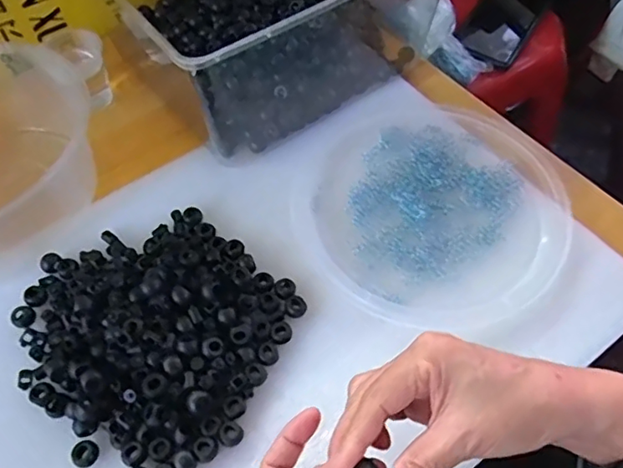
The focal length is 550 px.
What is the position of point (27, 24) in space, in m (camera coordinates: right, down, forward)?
(-0.322, -0.237, 0.620)

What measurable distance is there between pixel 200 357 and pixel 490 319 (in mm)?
232

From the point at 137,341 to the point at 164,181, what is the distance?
18.3cm

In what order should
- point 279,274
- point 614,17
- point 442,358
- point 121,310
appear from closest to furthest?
1. point 442,358
2. point 121,310
3. point 279,274
4. point 614,17

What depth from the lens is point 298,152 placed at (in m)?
0.552

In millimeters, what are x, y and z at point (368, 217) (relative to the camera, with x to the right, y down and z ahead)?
(52, -15, 505)

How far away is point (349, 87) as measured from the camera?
58.6cm

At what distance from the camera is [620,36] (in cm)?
82.3

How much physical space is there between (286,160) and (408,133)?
4.99 inches

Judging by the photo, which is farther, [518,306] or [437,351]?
[518,306]

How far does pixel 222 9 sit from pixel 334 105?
0.175 meters

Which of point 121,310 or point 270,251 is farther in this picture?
point 270,251

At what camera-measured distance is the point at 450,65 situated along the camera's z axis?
640 mm

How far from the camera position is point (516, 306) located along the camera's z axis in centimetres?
44.8

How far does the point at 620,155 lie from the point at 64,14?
971 mm

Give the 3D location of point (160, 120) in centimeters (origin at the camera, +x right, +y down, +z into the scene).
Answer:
(-16.3, -12.3, 59.2)

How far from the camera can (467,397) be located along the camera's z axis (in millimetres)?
291

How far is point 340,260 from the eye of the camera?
1.575 feet

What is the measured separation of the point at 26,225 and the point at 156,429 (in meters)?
0.236

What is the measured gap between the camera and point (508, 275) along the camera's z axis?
46.5 centimetres

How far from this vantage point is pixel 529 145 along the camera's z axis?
538 mm

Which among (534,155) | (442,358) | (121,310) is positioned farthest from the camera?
(534,155)

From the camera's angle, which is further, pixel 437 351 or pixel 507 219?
pixel 507 219
